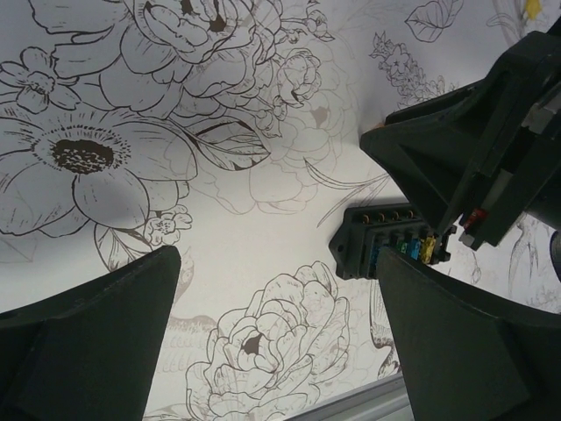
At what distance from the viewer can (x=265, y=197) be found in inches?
7.98

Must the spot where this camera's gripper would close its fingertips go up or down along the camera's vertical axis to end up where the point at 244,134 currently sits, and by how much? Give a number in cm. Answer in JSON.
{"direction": "up", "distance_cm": 5.9}

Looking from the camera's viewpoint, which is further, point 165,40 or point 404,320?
point 165,40

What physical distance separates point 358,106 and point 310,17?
6.2 cm

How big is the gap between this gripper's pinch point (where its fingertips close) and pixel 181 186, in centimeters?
5.9

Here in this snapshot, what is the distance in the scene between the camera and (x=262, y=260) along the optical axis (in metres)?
0.21

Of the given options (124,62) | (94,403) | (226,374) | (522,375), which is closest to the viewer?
(522,375)

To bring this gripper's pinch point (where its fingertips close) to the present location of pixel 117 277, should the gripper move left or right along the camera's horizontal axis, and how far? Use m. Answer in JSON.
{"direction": "left", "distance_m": 0.043}

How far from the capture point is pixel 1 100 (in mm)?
128

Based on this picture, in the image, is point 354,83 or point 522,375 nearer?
point 522,375

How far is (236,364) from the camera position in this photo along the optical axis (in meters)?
0.23

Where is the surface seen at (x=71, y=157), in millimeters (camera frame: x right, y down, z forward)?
(-89, -23, 145)

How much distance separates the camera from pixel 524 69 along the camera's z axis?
11.3 cm

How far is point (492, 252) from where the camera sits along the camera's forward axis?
0.39 m

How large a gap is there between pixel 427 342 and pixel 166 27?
16.1cm

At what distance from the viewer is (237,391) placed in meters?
0.23

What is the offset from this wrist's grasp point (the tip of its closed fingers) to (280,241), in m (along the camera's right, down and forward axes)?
(0.006, 0.001, 0.068)

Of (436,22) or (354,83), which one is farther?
(436,22)

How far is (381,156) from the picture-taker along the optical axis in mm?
216

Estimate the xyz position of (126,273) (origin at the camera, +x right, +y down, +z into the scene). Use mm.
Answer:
(-48, 19, 107)

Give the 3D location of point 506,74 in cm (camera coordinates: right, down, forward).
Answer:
(8.0, -4.9, 12.1)

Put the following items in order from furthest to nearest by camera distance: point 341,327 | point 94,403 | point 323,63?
point 341,327 > point 323,63 > point 94,403

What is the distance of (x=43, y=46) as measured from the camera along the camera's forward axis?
13.0 cm

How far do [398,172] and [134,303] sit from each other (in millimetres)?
166

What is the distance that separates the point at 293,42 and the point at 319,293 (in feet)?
0.54

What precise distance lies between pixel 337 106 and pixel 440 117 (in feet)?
0.23
